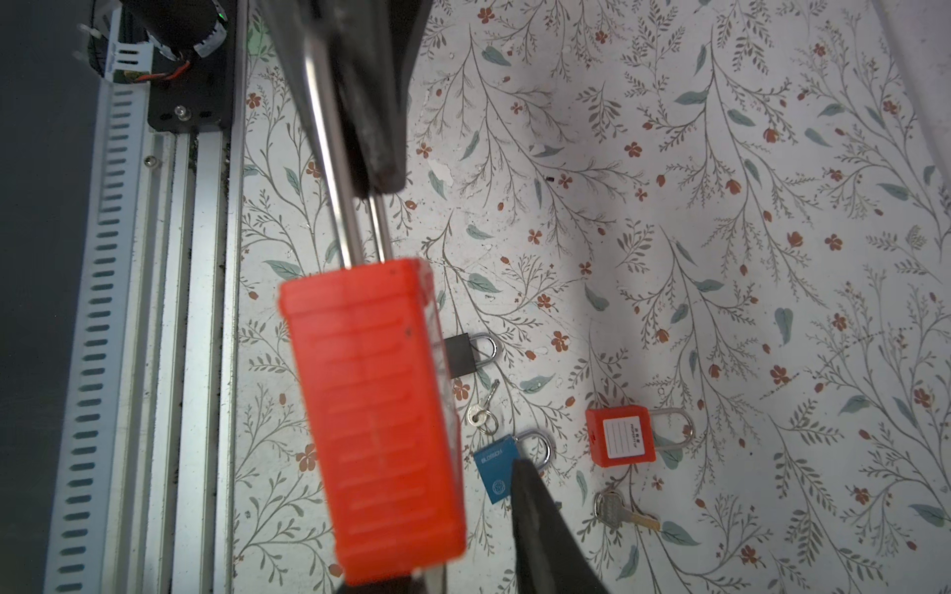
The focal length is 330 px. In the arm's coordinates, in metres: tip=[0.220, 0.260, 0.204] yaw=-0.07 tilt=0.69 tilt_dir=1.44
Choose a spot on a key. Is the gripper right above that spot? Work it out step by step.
Key: pixel (612, 512)
Spot straight below the gripper: (468, 476)
Offset right in the picture ≈ 0.125 m
Offset up in the picture ≈ -0.076 m
Picture right, in the arm's axes = (cos(yaw), sin(yaw)) = (cos(-0.07), sin(-0.07)) = (0.998, -0.070)
Picture up, in the arm's axes = (-sin(yaw), cos(yaw)) = (0.070, 0.998)
Move = offset right · picture right + offset up · picture up = 0.125 · (0.998, -0.070) + (-0.076) · (0.070, 0.998) = (0.119, -0.085) m
New position = tip + move = (0.220, 0.260) + (0.119, -0.085) = (0.339, 0.175) m
Distance to move = √(0.119² + (-0.085)²) = 0.146 m
Lined up (within 0.02 m)? 0.146 ≥ 0.02, so no
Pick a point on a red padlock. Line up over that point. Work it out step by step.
Red padlock: pixel (619, 427)
Spot straight below the gripper: (468, 476)
Offset right in the picture ≈ 0.129 m
Offset up in the picture ≈ -0.015 m, ignoring height (the point only appears above the landing spot because of the viewpoint)
Picture right, in the arm's axes = (cos(yaw), sin(yaw)) = (cos(-0.07), sin(-0.07)) = (0.998, -0.070)
Picture up, in the arm's axes = (-sin(yaw), cos(yaw)) = (0.070, 0.998)
Move = offset right · picture right + offset up · picture up = 0.129 · (0.998, -0.070) + (-0.015) · (0.070, 0.998) = (0.128, -0.024) m
New position = tip + move = (0.220, 0.260) + (0.128, -0.024) = (0.348, 0.236) m
Distance to move = √(0.128² + (-0.024)²) = 0.130 m
Lined up to begin with (within 0.02 m)? 0.130 ≥ 0.02, so no
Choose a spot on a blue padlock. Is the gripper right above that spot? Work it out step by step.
Blue padlock: pixel (497, 456)
Spot straight below the gripper: (468, 476)
Offset right in the picture ≈ 0.032 m
Offset up in the picture ≈ -0.035 m, ignoring height (the point only appears above the landing spot because of the viewpoint)
Picture right, in the arm's axes = (cos(yaw), sin(yaw)) = (cos(-0.07), sin(-0.07)) = (0.998, -0.070)
Picture up, in the arm's axes = (-sin(yaw), cos(yaw)) = (0.070, 0.998)
Move = offset right · picture right + offset up · picture up = 0.032 · (0.998, -0.070) + (-0.035) · (0.070, 0.998) = (0.029, -0.037) m
New position = tip + move = (0.220, 0.260) + (0.029, -0.037) = (0.249, 0.223) m
Distance to move = √(0.029² + (-0.037)²) = 0.047 m
Lined up (within 0.02 m)? 0.047 ≥ 0.02, so no
